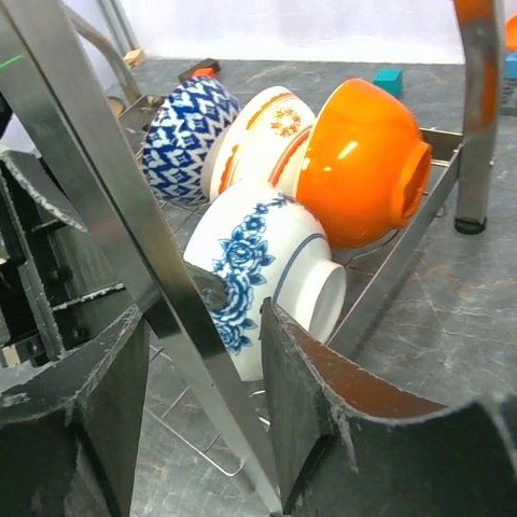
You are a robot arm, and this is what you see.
Ignoring sideways offset, the orange bowl at (365,166) is ahead of the fingertips along the approach axis by 0.131 metres.
Ignoring sideways offset, the blue-patterned bowl at (197,112) is ahead of the fingertips along the approach axis by 0.234 metres.
The sideways correction needed to align the end effector with the blue-patterned bowl at (197,112) is 0.008 metres left.
Relative to the jaws, the side-to-side position of the orange bowl at (365,166) is 0.092 metres right.
